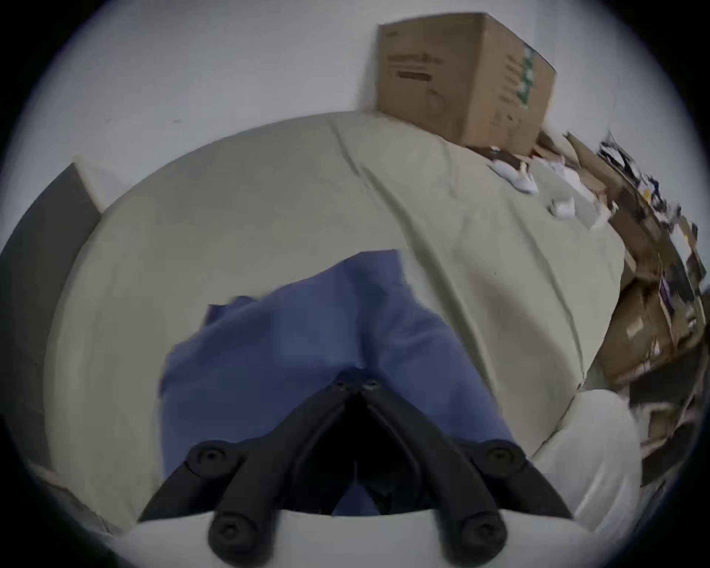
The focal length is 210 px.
Roughly how far is the point at (257,276) from the point at (331,165) in the actual scene?
(A) 21 centimeters
(B) 40 centimeters
(C) 75 centimeters
Answer:
A
What's the depth to the point at (257,276)?
(A) 17 centimeters
(B) 80 centimeters
(C) 37 centimeters
(D) 8 centimeters
Answer:
A
Can you tell how far the point at (375,181) is from the camera?
(A) 25 centimeters
(B) 6 centimeters
(C) 13 centimeters
(D) 3 centimeters
Answer:
A
The point at (331,165) is how far from the camera?
(A) 28 centimeters
(B) 15 centimeters
Answer:
A
If I drew a straight line from the point at (474,333) to the point at (243,166), how long would it be?
(A) 93 centimeters
(B) 63 centimeters
(C) 43 centimeters
(D) 137 centimeters
Answer:
C
